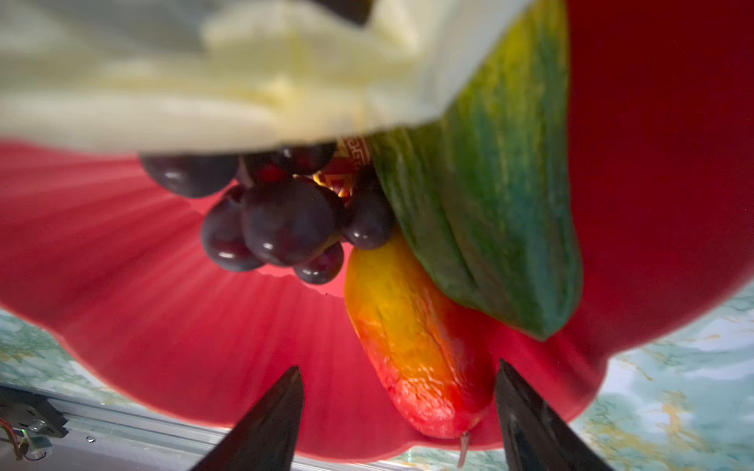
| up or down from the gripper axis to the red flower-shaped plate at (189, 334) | down |
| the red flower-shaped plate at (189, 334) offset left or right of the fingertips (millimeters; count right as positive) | -107 |
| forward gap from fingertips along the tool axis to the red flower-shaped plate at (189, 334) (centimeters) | 3.9 |
